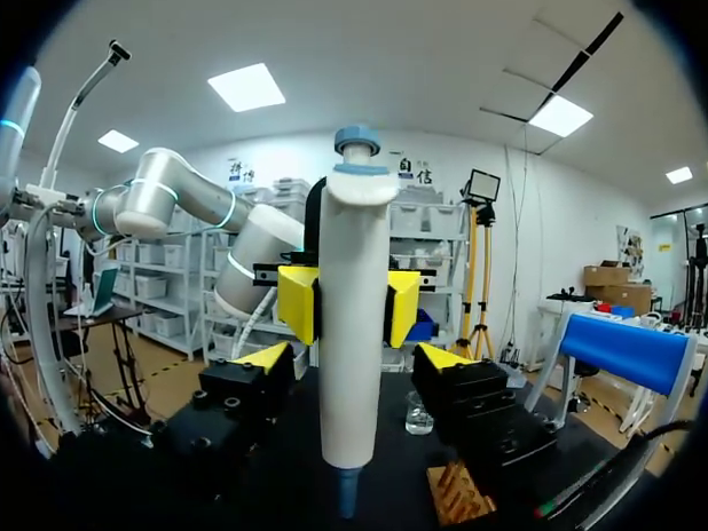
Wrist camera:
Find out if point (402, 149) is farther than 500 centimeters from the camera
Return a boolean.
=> False
